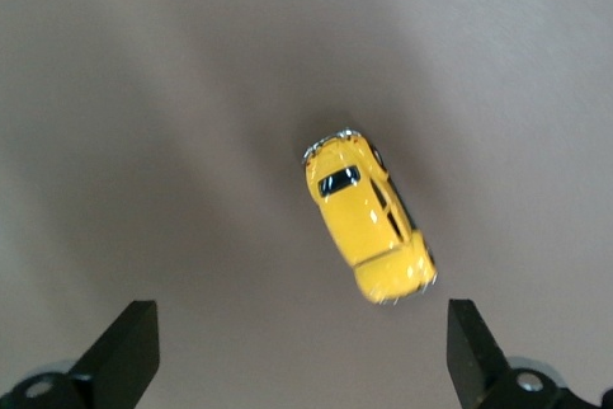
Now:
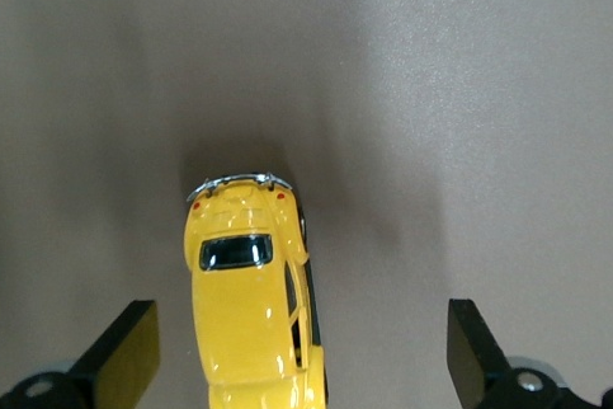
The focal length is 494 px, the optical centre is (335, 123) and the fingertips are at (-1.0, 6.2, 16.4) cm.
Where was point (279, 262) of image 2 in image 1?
[366, 180]
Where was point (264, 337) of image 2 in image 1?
[373, 227]
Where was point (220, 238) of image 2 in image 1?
[327, 176]
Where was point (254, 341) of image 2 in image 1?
[368, 231]
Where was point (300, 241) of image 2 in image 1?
[378, 166]
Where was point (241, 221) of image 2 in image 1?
[337, 162]
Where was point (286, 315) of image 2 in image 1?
[381, 210]
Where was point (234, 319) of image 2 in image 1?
[352, 222]
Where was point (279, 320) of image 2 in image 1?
[378, 215]
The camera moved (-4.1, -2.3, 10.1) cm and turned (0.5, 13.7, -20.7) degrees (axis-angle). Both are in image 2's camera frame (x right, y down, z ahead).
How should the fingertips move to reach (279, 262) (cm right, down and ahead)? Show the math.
Match in image 1: (366, 180)
Lens distortion: small
Without the rotation = (366, 180) rotated by (-0.5, -13.7, 20.7) degrees = (226, 171)
Shift in y = 171 − 262 = -91 px
Pixels from centre = 171 − 123 = 48 px
Depth = (focal length × move down − pixels from centre × move ahead) ÷ shift = (494 × (-2.3) − 48 × 10.1) ÷ (-91) = (-1136.2 − 484.8) ÷ (-91) = -1621 ÷ (-91) = 17.8 cm
Right of the camera = (x − centre x) × depth ÷ focal length = (279 − 335) × 17.8 ÷ 494 = -2.0 cm
Down from the camera = (y − centre y) × depth ÷ focal length = (262 − 123) × 17.8 ÷ 494 = 5.0 cm
Offset = (right, down, depth) − fingertips = (-2.0, 5.0, 17.8) − (-1.0, 6.2, 16.4) = (-1.0, -1.2, 1.4) cm
Between the fingers? maybe
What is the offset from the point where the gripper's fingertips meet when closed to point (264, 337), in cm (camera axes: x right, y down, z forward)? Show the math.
Match in image 1: (373, 227)
Lens distortion: small
Without the rotation = (373, 227) rotated by (-0.5, -13.7, 20.7) degrees = (215, 219)
Shift in y = 219 − 337 = -118 px
Pixels from centre = 219 − 123 = 96 px
Depth = (focal length × move down − pixels from centre × move ahead) ÷ shift = (494 × (-2.3) − 96 × 10.1) ÷ (-118) = (-1136.2 − 969.6) ÷ (-118) = -2105.8 ÷ (-118) = 17.8 cm
Right of the camera = (x − centre x) × depth ÷ focal length = (264 − 335) × 17.8 ÷ 494 = -2.6 cm
Down from the camera = (y − centre y) × depth ÷ focal length = (337 − 123) × 17.8 ÷ 494 = 7.7 cm
Offset = (right, down, depth) − fingertips = (-2.6, 7.7, 17.8) − (-1.0, 6.2, 16.4) = (-1.6, 1.5, 1.4) cm
Between the fingers? maybe
